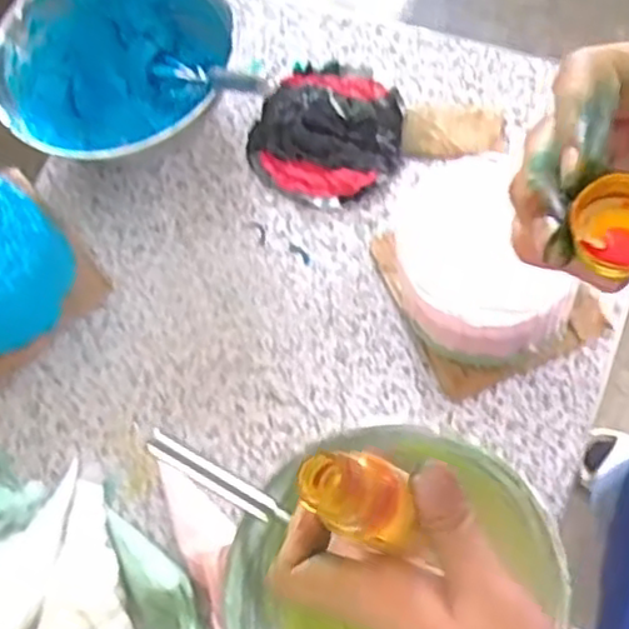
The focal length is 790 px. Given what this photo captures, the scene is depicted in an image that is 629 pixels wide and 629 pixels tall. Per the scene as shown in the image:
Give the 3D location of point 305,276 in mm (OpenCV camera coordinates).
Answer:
(-8, -36, 758)

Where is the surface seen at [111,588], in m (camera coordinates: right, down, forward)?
(-0.166, 0.224, 0.662)

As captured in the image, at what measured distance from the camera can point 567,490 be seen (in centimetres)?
66.0

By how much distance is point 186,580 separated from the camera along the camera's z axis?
0.647 m

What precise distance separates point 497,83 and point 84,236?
1.470 ft

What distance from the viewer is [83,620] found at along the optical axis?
2.119 feet

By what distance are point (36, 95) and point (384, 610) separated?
0.691 metres

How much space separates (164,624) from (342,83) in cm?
53.6

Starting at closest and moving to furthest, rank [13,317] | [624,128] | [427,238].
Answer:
[624,128]
[427,238]
[13,317]

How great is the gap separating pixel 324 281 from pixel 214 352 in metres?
0.122

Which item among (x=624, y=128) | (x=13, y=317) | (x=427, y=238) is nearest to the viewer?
(x=624, y=128)

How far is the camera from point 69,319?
2.581 ft

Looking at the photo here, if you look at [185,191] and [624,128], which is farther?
[185,191]

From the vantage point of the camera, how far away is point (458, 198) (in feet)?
2.115

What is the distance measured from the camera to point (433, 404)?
0.695m

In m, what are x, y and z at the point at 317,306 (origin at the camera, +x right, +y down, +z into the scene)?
(0.003, -0.007, 0.746)

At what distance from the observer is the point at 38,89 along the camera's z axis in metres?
0.814

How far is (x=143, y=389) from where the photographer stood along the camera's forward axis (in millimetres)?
749

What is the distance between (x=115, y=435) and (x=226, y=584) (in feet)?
0.677

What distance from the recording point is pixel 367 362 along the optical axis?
0.722 meters

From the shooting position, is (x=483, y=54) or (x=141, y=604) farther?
(x=483, y=54)

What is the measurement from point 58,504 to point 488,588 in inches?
21.16

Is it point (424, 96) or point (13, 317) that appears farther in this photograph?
point (424, 96)
